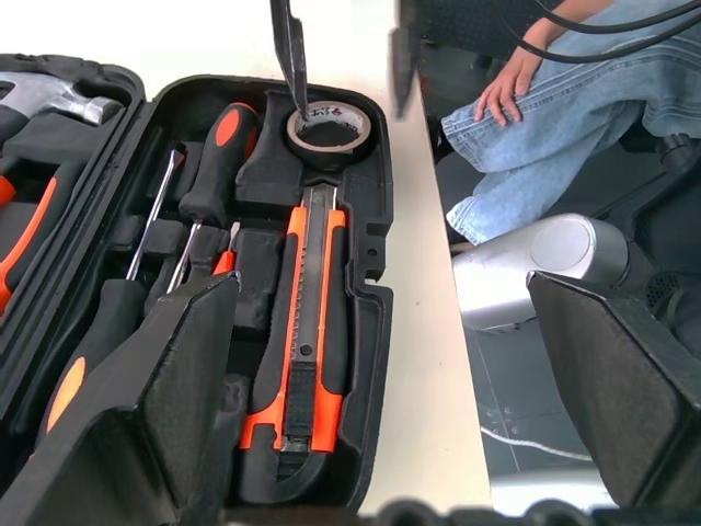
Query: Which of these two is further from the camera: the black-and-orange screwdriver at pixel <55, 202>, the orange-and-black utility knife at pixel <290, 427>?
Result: the black-and-orange screwdriver
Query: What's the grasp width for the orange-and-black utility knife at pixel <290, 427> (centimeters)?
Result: 3.3 cm
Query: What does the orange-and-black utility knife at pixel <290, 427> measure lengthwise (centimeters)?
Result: 13.6 cm
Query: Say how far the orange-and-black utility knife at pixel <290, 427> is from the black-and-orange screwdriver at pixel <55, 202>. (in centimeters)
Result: 15.9 cm
